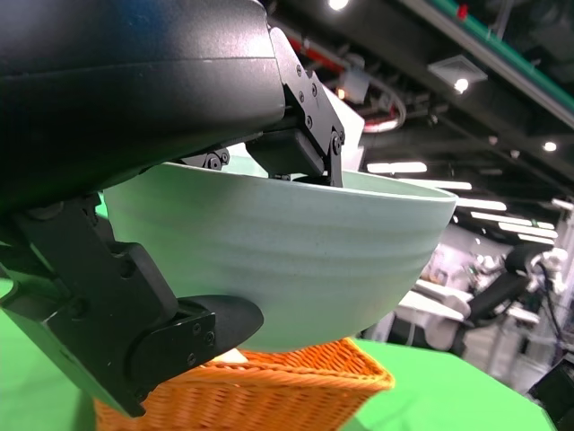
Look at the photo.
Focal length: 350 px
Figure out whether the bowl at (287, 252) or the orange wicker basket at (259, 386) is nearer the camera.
The bowl
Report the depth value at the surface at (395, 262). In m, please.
Roughly 0.111 meters
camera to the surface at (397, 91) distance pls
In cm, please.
Roughly 443.1 centimeters
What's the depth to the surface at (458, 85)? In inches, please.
Roughly 152.6 inches
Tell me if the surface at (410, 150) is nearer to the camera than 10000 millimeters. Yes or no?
Yes
